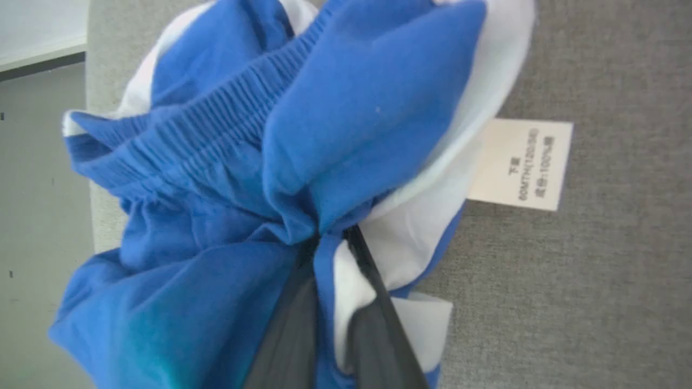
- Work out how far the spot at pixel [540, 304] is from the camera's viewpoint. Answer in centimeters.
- roughly 10.3 centimeters
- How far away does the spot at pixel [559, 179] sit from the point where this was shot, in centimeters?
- roughly 10.0 centimeters
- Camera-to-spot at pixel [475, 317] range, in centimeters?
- roughly 11.0 centimeters
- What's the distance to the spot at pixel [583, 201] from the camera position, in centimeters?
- roughly 9.7 centimeters
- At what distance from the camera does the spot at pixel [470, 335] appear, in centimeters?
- roughly 11.1 centimeters
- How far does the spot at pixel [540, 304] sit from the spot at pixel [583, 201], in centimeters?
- roughly 4.3 centimeters
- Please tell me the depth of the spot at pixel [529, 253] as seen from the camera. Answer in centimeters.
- roughly 10.3 centimeters
